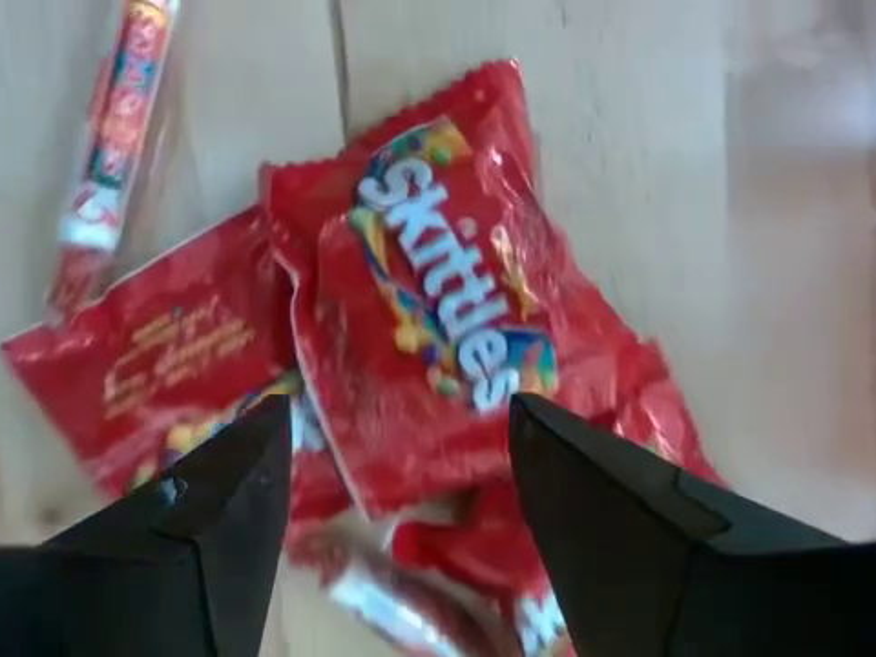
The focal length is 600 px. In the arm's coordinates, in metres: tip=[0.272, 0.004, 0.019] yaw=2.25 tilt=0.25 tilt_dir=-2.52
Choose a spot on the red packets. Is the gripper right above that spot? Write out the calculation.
Red packets: at (420, 382)
Where the gripper would land: (409, 407)
Offset right in the picture ~ 0.002 m
Offset up in the picture ~ 0.005 m
Picture right, in the arm's axes = (cos(yaw), sin(yaw)) = (cos(2.25), sin(2.25)) = (-0.628, 0.778)
Picture up, in the arm's axes = (-sin(yaw), cos(yaw)) = (-0.778, -0.628)
Move = offset right * picture right + offset up * picture up = 0.002 * (-0.628, 0.778) + 0.005 * (-0.778, -0.628) = (-0.005, -0.002) m
Goal = tip + move = (0.272, 0.004) + (-0.005, -0.002) = (0.267, 0.002) m
Distance to move = sqrt((-0.005)**2 + (-0.002)**2) = 0.005 m
Lined up (within 0.02 m)? 0.005 < 0.02, so yes
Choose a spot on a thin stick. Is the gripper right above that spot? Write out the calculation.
Thin stick: at (108, 126)
Where the gripper would land: (409, 407)
Offset right in the picture ~ -0.062 m
Offset up in the picture ~ 0.057 m
Picture right, in the arm's axes = (cos(yaw), sin(yaw)) = (cos(2.25), sin(2.25)) = (-0.628, 0.778)
Picture up, in the arm's axes = (-sin(yaw), cos(yaw)) = (-0.778, -0.628)
Move = offset right * picture right + offset up * picture up = -0.062 * (-0.628, 0.778) + 0.057 * (-0.778, -0.628) = (-0.005, -0.084) m
Goal = tip + move = (0.272, 0.004) + (-0.005, -0.084) = (0.267, -0.080) m
Distance to move = sqrt((-0.005)**2 + (-0.084)**2) = 0.084 m
Lined up (within 0.02 m)? 0.084 >= 0.02, so no
